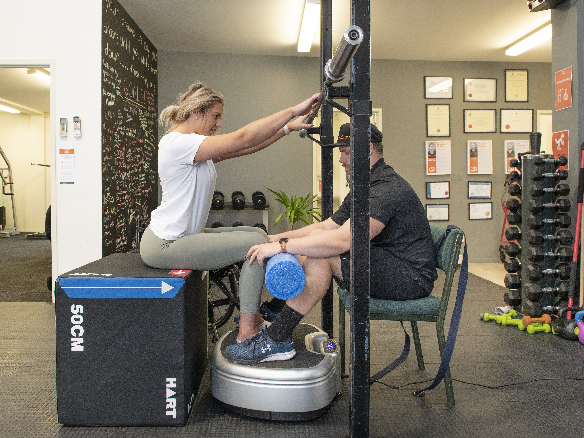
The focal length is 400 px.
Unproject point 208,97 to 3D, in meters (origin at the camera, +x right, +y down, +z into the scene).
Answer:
(-0.33, -0.48, 1.60)

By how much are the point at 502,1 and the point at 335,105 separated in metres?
3.28

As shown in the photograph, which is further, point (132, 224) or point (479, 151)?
point (479, 151)

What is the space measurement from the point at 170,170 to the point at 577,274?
2.59 m

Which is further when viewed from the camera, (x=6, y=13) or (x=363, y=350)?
(x=6, y=13)

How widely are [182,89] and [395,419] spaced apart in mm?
4216

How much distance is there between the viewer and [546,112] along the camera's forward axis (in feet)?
16.3

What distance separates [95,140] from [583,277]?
356 centimetres

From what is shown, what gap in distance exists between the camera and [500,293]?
3.40m

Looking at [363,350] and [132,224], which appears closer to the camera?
[363,350]

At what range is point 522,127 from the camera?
4.95 m

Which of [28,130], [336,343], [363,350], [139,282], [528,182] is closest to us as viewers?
[363,350]

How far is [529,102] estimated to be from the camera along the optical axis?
16.2 ft

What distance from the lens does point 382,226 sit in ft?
4.62

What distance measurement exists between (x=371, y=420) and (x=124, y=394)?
87 centimetres

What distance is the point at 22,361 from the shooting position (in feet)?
6.42

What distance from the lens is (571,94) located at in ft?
8.74

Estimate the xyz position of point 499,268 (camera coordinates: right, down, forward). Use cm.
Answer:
(235, 57, 454)

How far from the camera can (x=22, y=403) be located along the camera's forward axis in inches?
60.8

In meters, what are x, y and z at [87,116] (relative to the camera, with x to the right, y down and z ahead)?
(-1.58, -0.79, 3.12)

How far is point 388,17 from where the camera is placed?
376cm

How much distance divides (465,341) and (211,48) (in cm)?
397

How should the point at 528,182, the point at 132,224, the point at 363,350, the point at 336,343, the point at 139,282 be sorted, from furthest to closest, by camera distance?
the point at 132,224
the point at 528,182
the point at 336,343
the point at 139,282
the point at 363,350
